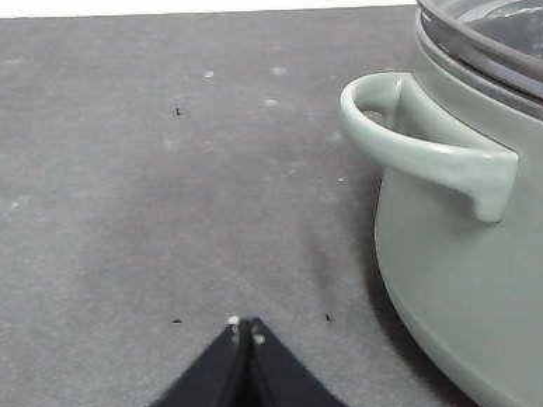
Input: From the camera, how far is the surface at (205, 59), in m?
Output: 0.602 meters
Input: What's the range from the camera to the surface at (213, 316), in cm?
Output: 30.3 centimeters
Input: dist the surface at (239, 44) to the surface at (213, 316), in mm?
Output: 398 millimeters
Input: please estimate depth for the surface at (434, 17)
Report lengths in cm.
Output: 22.5 centimeters
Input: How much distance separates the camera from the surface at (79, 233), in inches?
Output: 14.0 inches
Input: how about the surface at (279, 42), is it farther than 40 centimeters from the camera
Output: yes
